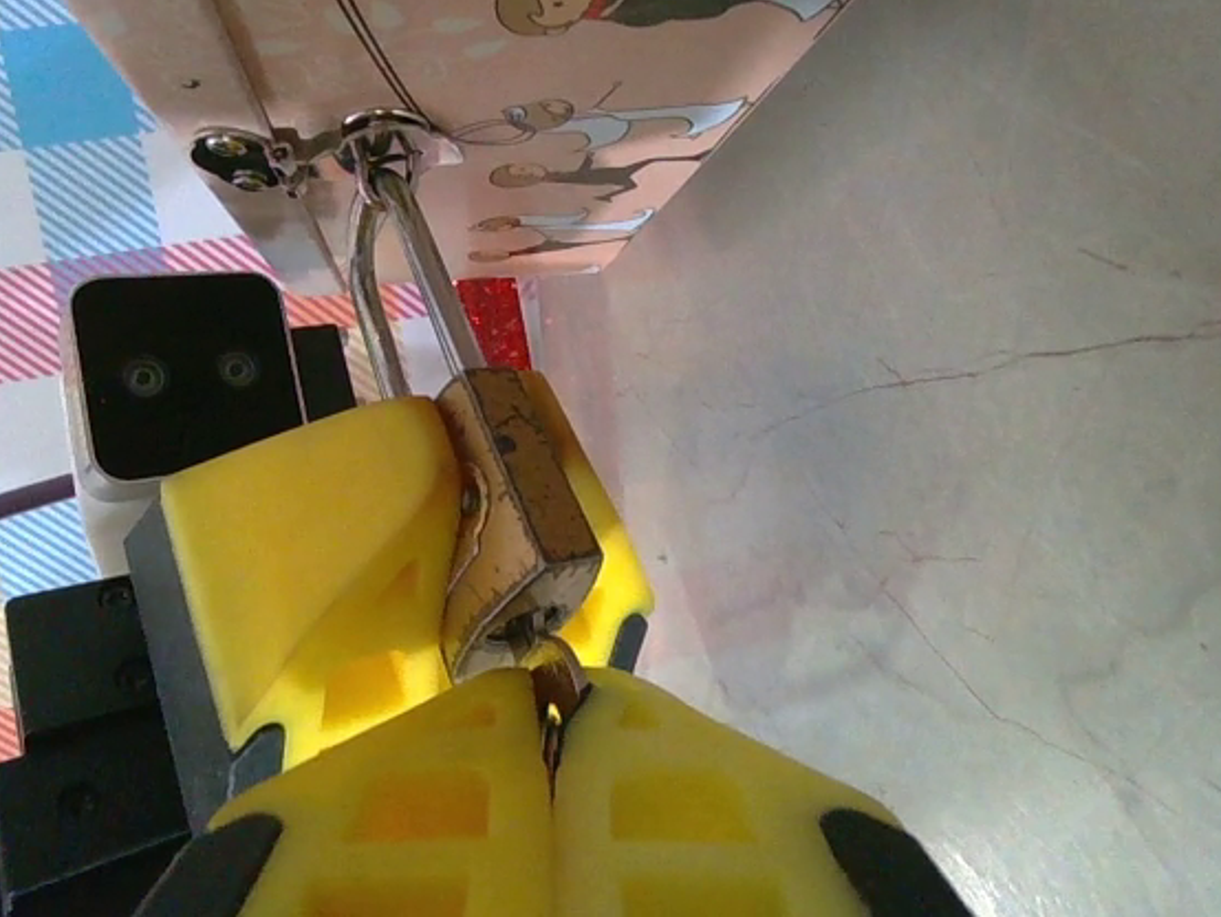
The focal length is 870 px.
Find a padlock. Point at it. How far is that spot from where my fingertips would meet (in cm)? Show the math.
Where the fingertips would meet: at (547, 717), depth: about 9.3 cm
Padlock: at (527, 563), depth: about 9.0 cm
Forward = object depth - fingertip depth = 9.0 - 9.3 = -0.3 cm
Right of the fingertips: about -0.2 cm
Down from the fingertips: about -1.7 cm
Straight-line distance = sqrt(forward^2 + right^2 + down^2) = sqrt((-0.3)^2 + (-0.2)^2 + (-1.7)^2) = 1.7 cm
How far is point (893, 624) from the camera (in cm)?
15.0
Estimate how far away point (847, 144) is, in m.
0.139
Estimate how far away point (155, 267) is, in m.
0.682
